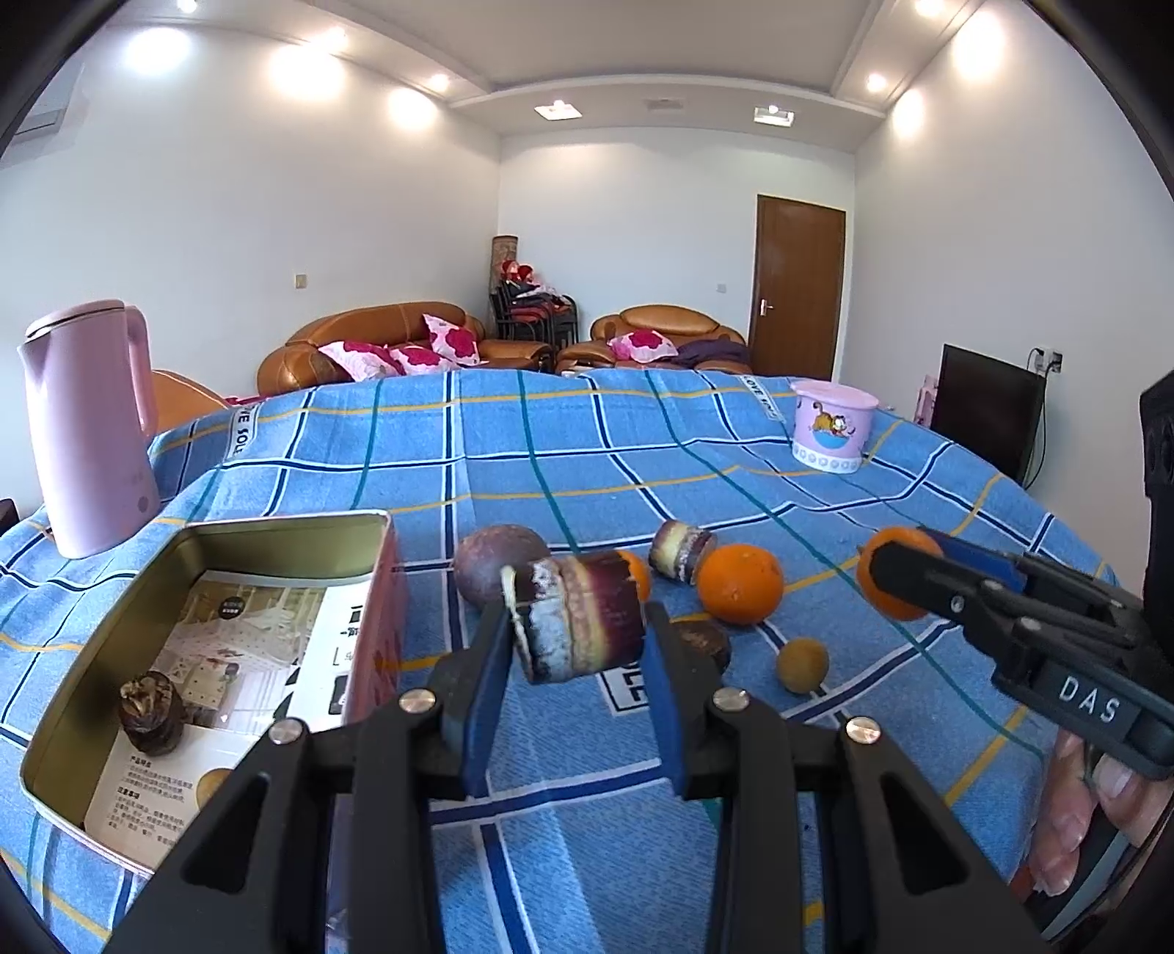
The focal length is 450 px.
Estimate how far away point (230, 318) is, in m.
1.735
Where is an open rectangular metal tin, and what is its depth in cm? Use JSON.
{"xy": [221, 536], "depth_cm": 20.7}
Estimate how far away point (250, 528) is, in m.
0.209
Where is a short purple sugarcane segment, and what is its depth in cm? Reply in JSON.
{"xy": [584, 624], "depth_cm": 10.3}
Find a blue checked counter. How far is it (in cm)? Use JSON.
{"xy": [588, 470], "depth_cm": 39.6}
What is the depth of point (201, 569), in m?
0.208
